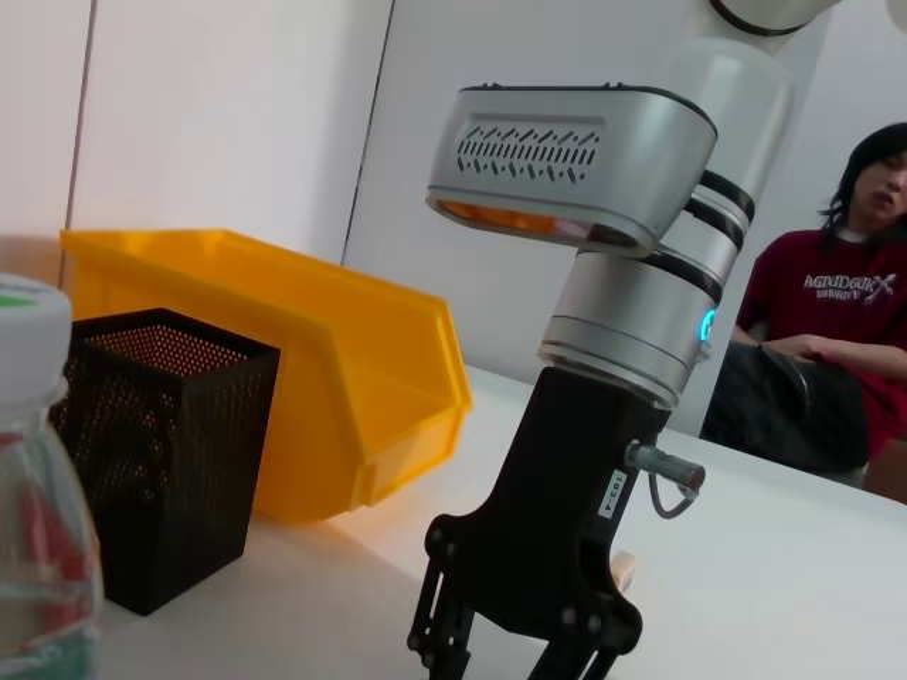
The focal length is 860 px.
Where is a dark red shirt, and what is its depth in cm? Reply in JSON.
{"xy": [842, 291], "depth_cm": 197.2}
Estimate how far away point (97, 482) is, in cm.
36.0
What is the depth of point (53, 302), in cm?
16.5
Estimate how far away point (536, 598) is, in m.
0.299
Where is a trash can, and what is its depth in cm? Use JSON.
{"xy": [159, 421], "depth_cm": 34.3}
